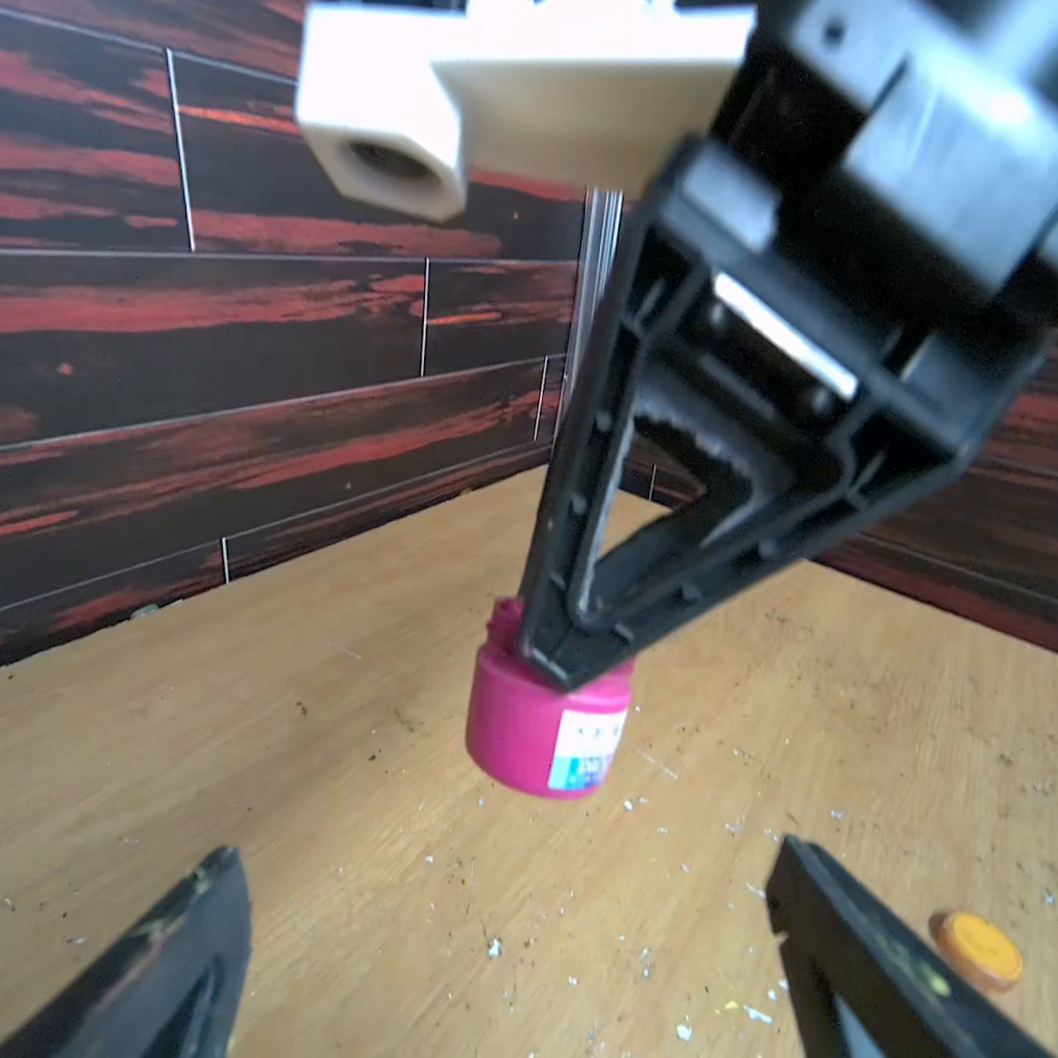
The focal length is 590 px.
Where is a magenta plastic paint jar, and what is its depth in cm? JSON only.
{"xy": [545, 736], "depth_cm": 12.2}
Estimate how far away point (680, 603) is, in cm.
11.6
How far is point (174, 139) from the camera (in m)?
0.388
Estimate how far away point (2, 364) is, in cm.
36.5
